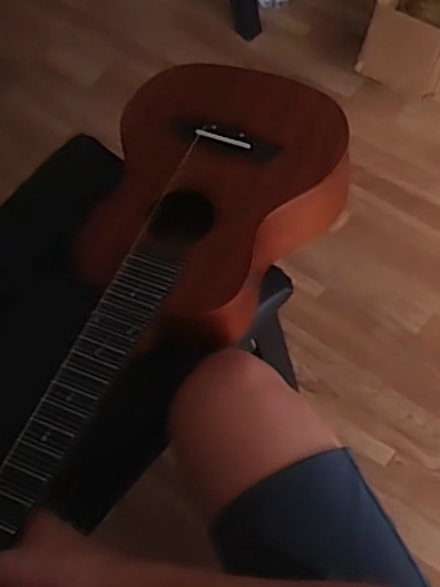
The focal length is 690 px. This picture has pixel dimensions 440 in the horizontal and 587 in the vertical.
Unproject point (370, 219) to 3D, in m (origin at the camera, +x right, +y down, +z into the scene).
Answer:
(0.276, -0.133, 1.261)

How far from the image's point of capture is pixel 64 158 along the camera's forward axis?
886mm

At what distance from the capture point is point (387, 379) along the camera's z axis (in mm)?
1110

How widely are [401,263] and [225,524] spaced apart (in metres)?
0.82

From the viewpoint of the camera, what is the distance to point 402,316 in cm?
114.0

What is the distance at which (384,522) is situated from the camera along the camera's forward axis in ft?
1.52

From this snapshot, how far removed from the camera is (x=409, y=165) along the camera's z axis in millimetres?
1300

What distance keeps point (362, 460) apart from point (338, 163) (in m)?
0.57

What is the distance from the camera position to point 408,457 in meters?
1.04

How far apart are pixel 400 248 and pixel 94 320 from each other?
0.79 m

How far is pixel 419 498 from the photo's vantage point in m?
1.02

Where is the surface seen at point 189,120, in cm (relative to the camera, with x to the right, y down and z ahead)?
(-2.6, -16.1, 67.4)

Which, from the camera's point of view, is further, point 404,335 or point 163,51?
point 163,51

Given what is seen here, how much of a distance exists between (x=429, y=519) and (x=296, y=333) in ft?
1.20

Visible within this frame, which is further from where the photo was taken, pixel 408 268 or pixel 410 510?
pixel 408 268

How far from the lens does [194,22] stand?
1661 mm

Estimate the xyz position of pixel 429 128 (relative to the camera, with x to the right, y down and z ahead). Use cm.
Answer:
(40.4, -31.5, 133.5)

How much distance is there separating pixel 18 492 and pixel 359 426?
2.258ft

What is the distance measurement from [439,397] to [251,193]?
0.62 meters

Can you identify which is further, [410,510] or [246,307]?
[410,510]

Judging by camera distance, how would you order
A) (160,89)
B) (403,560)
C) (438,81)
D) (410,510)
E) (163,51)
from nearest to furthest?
(403,560) → (160,89) → (410,510) → (438,81) → (163,51)

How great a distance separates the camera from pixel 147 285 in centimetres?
57.0

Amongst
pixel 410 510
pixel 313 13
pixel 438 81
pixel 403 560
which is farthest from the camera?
pixel 313 13
